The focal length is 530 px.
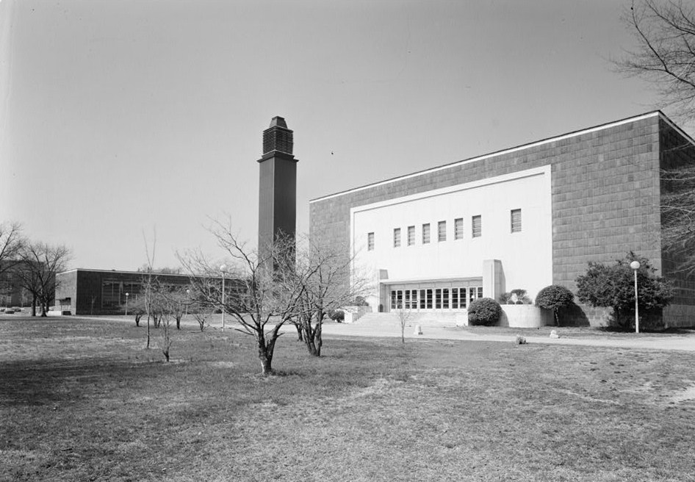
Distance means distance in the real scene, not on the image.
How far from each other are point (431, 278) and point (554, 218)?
10190 millimetres

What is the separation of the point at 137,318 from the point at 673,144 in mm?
32114

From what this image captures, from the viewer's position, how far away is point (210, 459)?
5590 millimetres

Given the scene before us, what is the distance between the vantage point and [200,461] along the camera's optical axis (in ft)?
18.2

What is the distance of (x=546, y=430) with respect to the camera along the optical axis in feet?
22.5

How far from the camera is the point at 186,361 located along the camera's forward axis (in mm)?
13242

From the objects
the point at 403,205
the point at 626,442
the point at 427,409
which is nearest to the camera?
the point at 626,442

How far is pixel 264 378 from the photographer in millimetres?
10516

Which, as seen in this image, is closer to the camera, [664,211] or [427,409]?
[427,409]

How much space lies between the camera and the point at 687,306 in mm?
29266

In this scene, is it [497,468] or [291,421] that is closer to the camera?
[497,468]

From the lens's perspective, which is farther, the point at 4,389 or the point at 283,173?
the point at 283,173

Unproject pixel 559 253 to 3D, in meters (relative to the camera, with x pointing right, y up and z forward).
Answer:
(12.45, -0.76, 31.20)

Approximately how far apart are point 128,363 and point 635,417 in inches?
425

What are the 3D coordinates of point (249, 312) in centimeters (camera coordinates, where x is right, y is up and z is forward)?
(-199, -146, 1080)

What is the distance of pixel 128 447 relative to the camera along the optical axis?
5852 mm

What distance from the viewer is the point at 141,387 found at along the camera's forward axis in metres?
9.38

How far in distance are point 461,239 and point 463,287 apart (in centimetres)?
335

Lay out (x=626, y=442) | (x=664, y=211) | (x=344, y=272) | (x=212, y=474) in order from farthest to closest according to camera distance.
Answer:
1. (x=664, y=211)
2. (x=344, y=272)
3. (x=626, y=442)
4. (x=212, y=474)

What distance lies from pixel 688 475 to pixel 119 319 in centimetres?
4612

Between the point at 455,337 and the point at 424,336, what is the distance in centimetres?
150

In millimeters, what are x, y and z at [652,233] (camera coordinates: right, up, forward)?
(15387, 389, 26781)

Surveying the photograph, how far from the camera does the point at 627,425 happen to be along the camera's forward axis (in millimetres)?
7133
